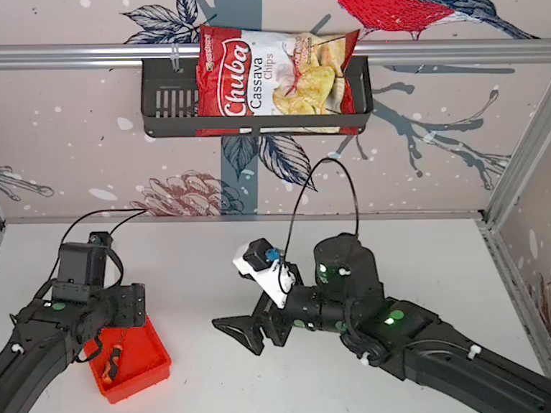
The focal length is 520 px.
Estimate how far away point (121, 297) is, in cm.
80.1
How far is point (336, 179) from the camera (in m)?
1.208
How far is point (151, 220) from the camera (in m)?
1.269
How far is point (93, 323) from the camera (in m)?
0.669
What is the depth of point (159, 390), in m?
0.959
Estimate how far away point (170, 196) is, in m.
1.239
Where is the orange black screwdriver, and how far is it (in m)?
(110, 373), 0.954 m
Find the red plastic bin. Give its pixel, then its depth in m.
(141, 368), 0.945 m
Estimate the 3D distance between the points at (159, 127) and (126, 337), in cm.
41.2
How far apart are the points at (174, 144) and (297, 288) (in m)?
0.553
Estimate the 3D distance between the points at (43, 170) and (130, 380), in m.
0.549
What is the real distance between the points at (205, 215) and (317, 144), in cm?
31.5
